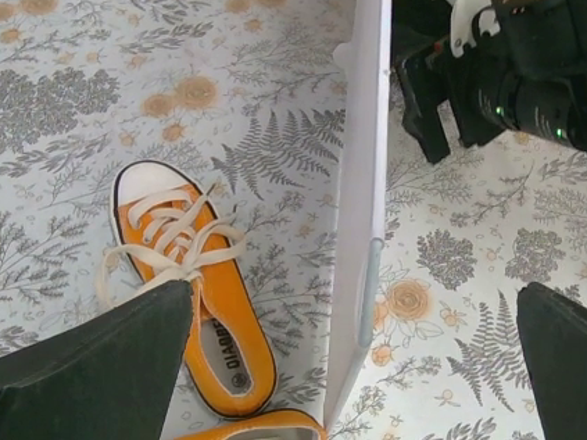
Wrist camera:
Projected onto the approach axis, the distance from the fingertips to the orange shoe @ column 172, row 235 comes to 19.1 cm.
Compared with the jaws, the orange shoe @ column 172, row 235 is off to the left.
